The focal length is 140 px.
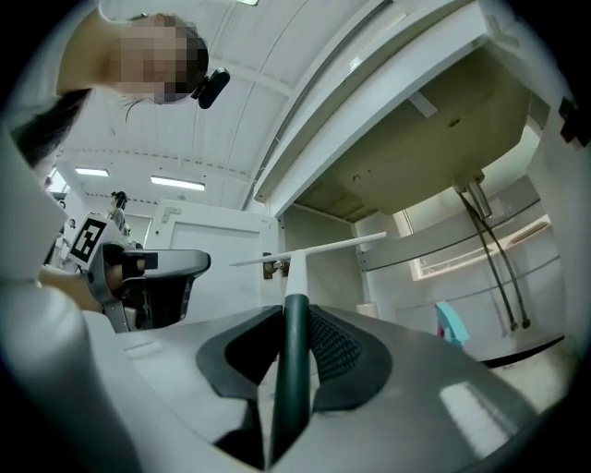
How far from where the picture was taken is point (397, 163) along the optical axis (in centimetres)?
20.9

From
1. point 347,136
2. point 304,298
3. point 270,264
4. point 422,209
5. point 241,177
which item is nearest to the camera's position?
point 304,298

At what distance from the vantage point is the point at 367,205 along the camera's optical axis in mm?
528

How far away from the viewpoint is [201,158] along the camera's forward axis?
2209 millimetres

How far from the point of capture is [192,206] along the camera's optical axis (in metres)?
0.267

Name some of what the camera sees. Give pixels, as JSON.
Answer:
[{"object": "blade", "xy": [315, 248]}]

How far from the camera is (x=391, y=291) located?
48.1 cm

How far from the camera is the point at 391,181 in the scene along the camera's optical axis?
0.255m

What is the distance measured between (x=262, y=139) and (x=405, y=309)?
277.8 centimetres

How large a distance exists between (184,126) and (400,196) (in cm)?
296.3

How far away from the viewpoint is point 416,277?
426 millimetres

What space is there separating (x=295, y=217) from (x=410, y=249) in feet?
1.402

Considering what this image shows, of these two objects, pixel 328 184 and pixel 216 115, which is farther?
pixel 216 115

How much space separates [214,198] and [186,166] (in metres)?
1.246

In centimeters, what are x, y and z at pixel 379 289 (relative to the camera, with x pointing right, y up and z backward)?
(35.5, -23.0, -51.8)

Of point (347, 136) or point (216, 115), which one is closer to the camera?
point (347, 136)

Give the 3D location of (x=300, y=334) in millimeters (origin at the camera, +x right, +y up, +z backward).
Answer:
(3, -74, -91)

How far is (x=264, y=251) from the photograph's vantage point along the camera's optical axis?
1.044ft
